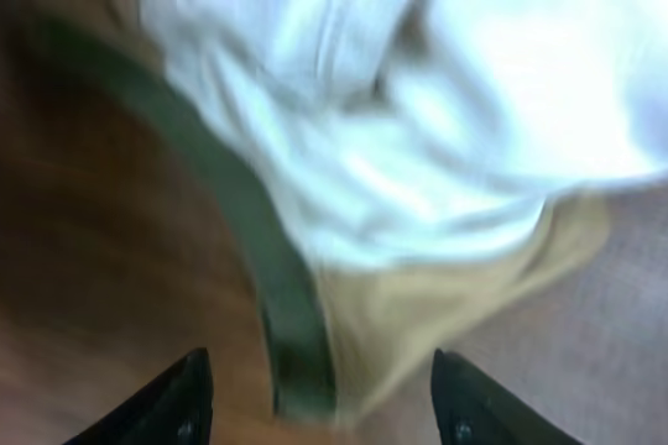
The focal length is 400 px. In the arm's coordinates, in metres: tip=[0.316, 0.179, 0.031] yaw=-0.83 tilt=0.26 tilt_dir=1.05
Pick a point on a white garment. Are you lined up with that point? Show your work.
White garment: at (416, 115)
Going straight down, the gripper lands at: (342, 301)
Error right in the image ≈ 0.022 m
Error up in the image ≈ 0.061 m
Image right, in the arm's axes = (cos(yaw), sin(yaw)) = (cos(-0.83), sin(-0.83)) = (0.675, -0.738)
Image up, in the arm's axes = (-sin(yaw), cos(yaw)) = (0.738, 0.675)
Move = error right × image right + error up × image up = 0.022 × (0.675, -0.738) + 0.061 × (0.738, 0.675) = (0.060, 0.025) m
Goal = tip + move = (0.316, 0.179) + (0.060, 0.025) = (0.376, 0.204) m
Distance to move = √(0.060² + 0.025²) = 0.065 m
Lined up (within 0.02 m)? 0.065 ≥ 0.02, so no
